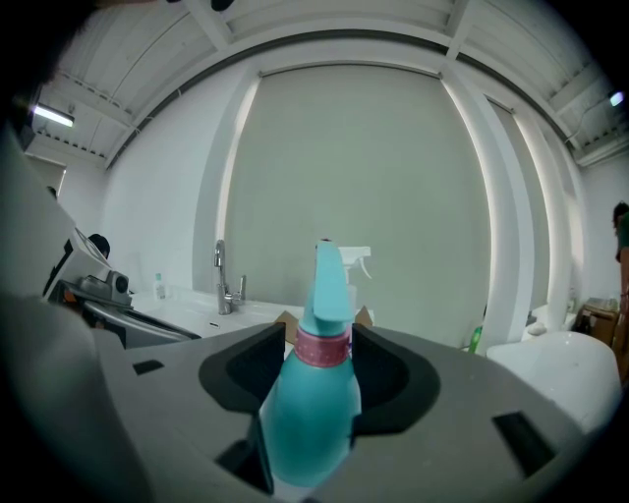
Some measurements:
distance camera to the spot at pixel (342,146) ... 27 inches
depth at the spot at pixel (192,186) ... 23 inches
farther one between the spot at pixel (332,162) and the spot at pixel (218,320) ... The spot at pixel (332,162)
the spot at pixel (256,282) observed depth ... 29 inches
